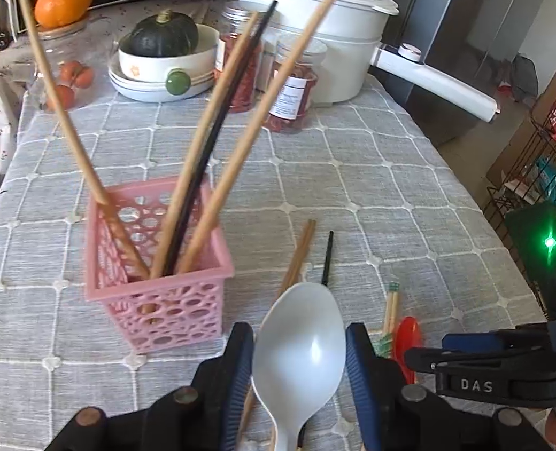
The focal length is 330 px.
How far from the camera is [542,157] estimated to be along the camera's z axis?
0.46 metres

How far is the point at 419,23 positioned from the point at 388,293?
52.1 cm

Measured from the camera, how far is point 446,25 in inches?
18.61

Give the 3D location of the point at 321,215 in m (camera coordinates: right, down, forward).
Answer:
(0.044, -0.010, 0.329)

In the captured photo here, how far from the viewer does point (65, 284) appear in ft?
0.77

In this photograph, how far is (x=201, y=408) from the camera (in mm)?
73

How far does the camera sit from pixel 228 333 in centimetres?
23.6

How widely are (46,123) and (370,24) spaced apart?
453 mm

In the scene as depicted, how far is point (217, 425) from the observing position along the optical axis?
68mm

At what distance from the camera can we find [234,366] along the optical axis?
0.299 feet

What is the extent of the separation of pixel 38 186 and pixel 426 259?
426 mm

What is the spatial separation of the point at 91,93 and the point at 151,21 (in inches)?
5.54

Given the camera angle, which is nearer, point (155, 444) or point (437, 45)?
point (155, 444)

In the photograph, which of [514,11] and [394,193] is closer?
[394,193]

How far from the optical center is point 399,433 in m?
0.06

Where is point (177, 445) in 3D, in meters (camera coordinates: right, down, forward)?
(-0.023, 0.047, 0.057)

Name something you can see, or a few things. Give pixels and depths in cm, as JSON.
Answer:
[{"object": "white spoon", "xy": [298, 374], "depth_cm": 12.2}, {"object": "pink basket", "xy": [160, 283], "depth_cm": 14.9}, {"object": "worktop", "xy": [366, 181], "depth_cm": 37.5}]

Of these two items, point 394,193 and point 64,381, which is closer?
point 64,381
